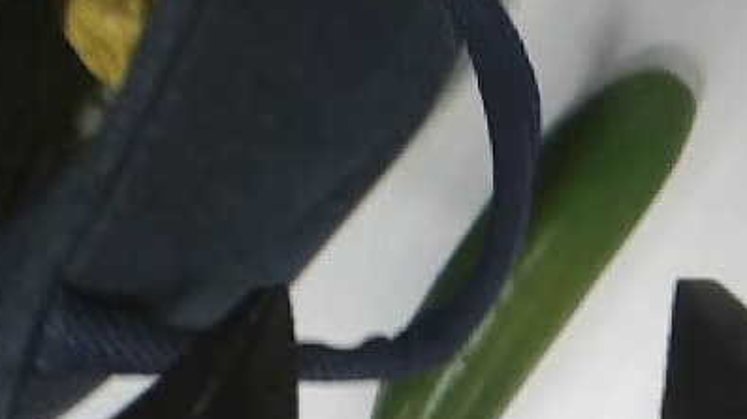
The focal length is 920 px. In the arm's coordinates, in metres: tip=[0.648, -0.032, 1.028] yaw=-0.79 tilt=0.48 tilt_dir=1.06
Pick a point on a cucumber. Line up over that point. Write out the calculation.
Cucumber: at (542, 273)
Spot straight below the gripper: (550, 246)
Error right in the picture ≈ -0.002 m
Error up in the picture ≈ -0.009 m
Picture right, in the arm's axes = (cos(yaw), sin(yaw)) = (cos(-0.79), sin(-0.79)) = (0.704, -0.710)
Picture up, in the arm's axes = (-sin(yaw), cos(yaw)) = (0.710, 0.704)
Move = error right × picture right + error up × picture up = -0.002 × (0.704, -0.710) + (-0.009) × (0.710, 0.704) = (-0.008, -0.005) m
New position = tip + move = (0.648, -0.032) + (-0.008, -0.005) = (0.640, -0.037) m
Length of the move = √((-0.008)² + (-0.005)²) = 0.009 m
Lined up to begin with (within 0.02 m)? 0.009 < 0.02, so yes
